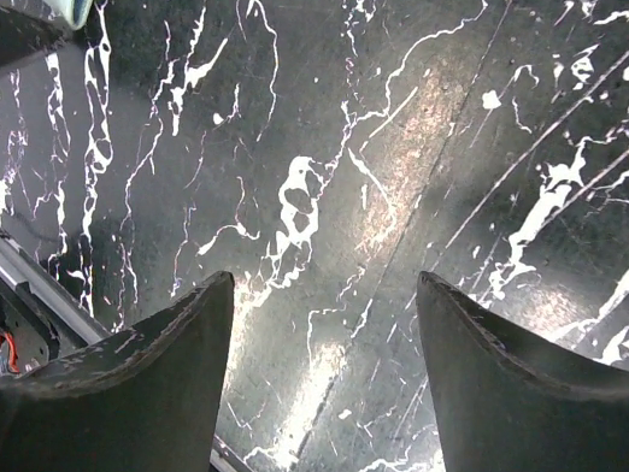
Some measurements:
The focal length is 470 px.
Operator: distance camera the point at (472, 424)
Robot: 9.2 centimeters
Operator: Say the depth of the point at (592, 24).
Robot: 14.1 centimeters
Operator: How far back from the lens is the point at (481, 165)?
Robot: 17.1 centimeters
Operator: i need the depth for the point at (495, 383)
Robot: 7.9 centimeters
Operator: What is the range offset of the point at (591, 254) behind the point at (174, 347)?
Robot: 6.4 centimeters
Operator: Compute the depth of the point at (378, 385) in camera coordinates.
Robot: 22.5 centimeters
